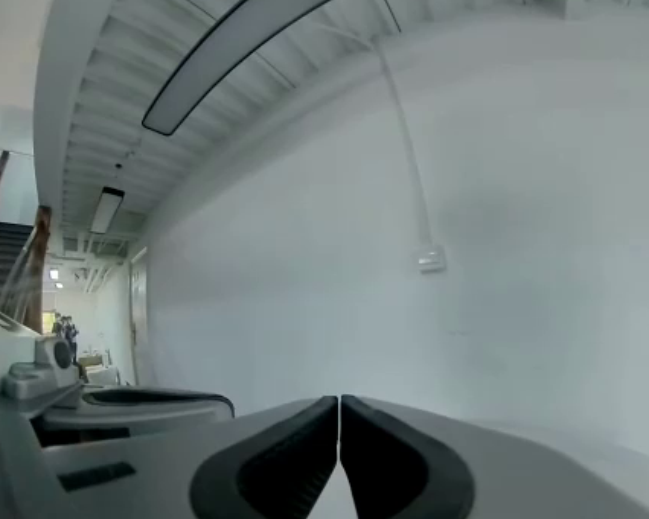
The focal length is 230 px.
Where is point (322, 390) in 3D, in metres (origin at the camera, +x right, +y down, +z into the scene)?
(-0.016, 0.580, 0.924)

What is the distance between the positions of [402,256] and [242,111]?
1.45 metres

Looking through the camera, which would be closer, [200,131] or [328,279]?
[328,279]

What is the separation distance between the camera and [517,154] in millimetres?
601

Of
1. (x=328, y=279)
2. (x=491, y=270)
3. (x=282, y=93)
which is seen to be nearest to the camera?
(x=491, y=270)

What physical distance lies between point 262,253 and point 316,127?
2.340 feet

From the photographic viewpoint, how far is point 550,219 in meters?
0.53

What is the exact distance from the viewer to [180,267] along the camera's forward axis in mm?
1807

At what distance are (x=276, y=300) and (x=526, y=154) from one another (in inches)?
47.38

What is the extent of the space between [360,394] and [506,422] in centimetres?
55.5

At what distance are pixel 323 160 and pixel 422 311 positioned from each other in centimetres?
79.6

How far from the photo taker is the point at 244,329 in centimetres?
124.3

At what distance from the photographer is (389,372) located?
778mm

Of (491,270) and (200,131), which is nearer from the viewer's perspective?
(491,270)

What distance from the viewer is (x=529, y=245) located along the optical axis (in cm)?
56.6

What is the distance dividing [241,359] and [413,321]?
1012 mm

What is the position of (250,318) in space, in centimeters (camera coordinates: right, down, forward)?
(-41.3, 32.5, 122.3)

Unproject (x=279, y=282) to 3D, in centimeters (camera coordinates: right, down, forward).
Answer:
(-22.3, 11.1, 112.6)

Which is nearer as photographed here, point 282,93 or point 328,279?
point 328,279

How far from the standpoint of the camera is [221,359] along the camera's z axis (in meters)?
1.35

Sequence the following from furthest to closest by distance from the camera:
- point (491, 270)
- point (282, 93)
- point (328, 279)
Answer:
point (282, 93) > point (328, 279) > point (491, 270)

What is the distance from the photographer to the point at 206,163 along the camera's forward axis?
5.756 feet

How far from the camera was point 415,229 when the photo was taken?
2.572ft
